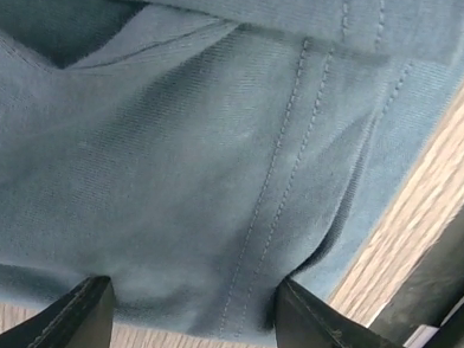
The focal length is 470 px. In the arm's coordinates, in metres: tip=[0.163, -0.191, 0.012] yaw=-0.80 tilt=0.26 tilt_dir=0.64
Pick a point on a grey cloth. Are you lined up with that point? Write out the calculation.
Grey cloth: pixel (188, 122)
Spot straight below the gripper: (190, 288)
Error right in the image ≈ 0.000 m
Error up in the image ≈ 0.057 m
Image right, in the arm's axes = (cos(yaw), sin(yaw)) = (cos(-0.80), sin(-0.80)) = (0.697, -0.717)
Image up, in the arm's axes = (-sin(yaw), cos(yaw)) = (0.717, 0.697)
Move = error right · image right + error up · image up = 0.000 · (0.697, -0.717) + 0.057 · (0.717, 0.697) = (0.041, 0.040) m
Goal = tip + move = (0.163, -0.191) + (0.041, 0.040) = (0.204, -0.151) m
Length of the move = √(0.041² + 0.040²) = 0.057 m
Lined up (within 0.02 m)? 0.057 ≥ 0.02, so no
